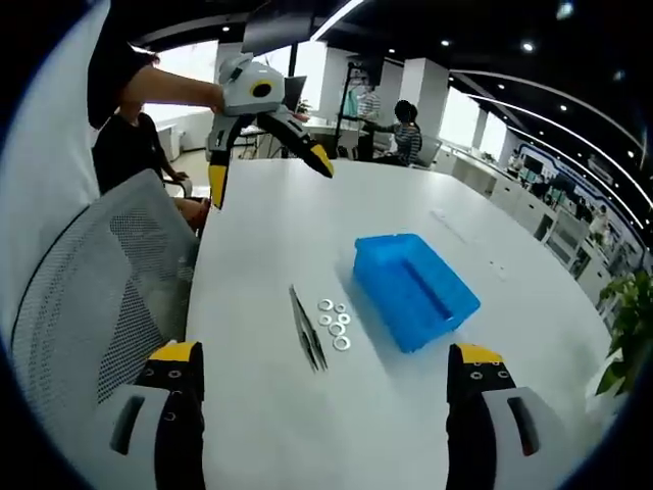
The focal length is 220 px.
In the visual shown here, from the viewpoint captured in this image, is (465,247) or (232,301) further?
(465,247)

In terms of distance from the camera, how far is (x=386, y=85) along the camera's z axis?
3.601 metres

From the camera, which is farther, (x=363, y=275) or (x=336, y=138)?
(x=336, y=138)

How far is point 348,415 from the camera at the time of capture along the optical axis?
0.526 ft

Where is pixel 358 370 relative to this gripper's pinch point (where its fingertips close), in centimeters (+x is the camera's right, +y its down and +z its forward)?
(2.8, 6.7, 7.8)

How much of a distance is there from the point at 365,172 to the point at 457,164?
2.695m

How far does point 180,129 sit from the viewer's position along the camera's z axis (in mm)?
3072

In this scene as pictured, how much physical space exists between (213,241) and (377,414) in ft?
1.153

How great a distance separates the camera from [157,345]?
17.9 centimetres

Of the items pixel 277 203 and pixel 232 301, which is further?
pixel 277 203

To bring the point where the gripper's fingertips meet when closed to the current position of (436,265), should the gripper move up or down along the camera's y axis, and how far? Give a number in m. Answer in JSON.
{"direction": "up", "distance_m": 0.037}

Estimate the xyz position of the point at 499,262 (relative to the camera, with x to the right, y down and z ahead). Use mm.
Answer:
(427, 33, 413)

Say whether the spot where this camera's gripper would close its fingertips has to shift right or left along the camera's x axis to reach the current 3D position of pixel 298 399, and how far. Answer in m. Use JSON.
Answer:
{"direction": "left", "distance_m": 0.033}

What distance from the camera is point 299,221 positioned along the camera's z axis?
42.4 cm

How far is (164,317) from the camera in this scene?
8.43 inches

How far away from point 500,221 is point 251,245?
897 mm

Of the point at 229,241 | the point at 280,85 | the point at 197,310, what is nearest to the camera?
the point at 280,85

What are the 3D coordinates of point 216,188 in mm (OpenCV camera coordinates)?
(-118, -65, 201)

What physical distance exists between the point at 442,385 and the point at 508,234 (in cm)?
68.0

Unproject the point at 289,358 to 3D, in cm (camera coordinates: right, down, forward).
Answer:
(-4.1, 11.5, 20.4)

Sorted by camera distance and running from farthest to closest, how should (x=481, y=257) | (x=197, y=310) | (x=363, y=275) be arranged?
1. (x=481, y=257)
2. (x=363, y=275)
3. (x=197, y=310)

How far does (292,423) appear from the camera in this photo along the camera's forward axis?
0.148 meters

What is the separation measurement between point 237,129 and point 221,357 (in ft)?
0.877

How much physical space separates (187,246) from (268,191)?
0.272m

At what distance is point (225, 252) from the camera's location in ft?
1.051

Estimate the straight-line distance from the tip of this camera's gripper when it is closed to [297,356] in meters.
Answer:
0.104

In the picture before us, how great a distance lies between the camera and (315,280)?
303 mm
